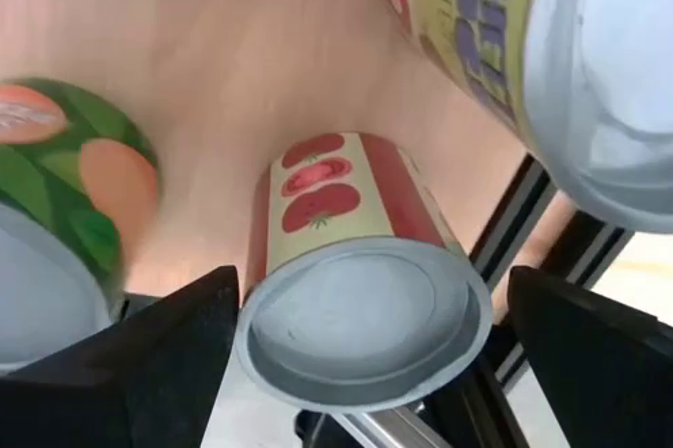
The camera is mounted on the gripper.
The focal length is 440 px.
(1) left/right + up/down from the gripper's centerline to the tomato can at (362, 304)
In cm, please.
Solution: 0.4 cm left / 0.7 cm down.
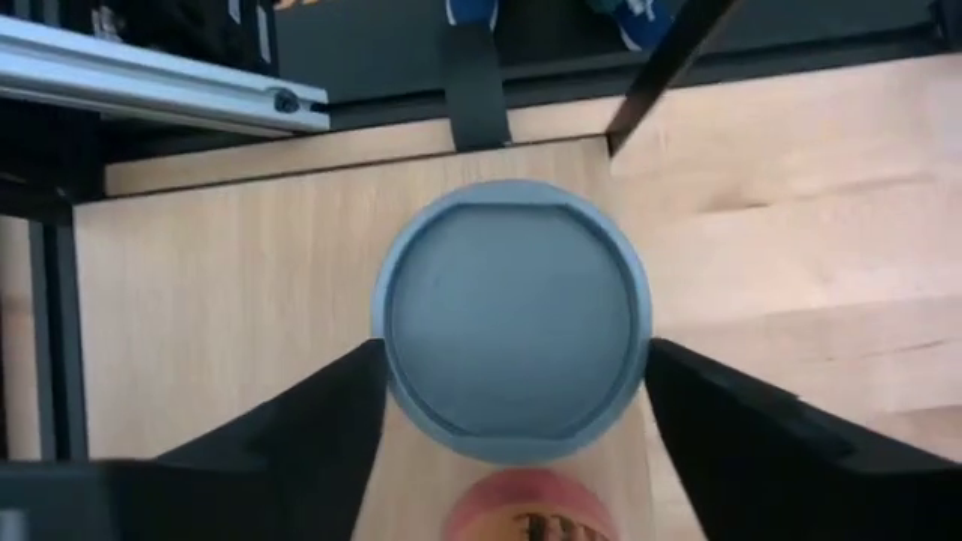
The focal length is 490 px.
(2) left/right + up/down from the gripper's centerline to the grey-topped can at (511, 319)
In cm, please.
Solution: 0.3 cm left / 0.8 cm up.
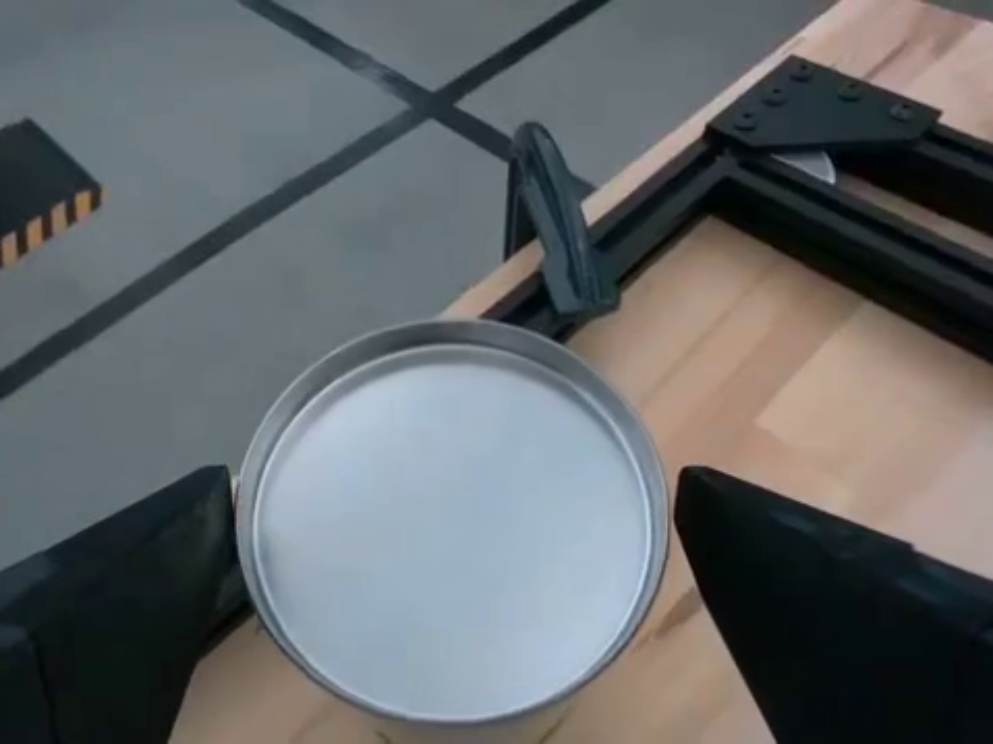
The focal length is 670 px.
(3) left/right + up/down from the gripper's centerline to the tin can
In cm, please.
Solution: 0.3 cm left / 0.3 cm down.
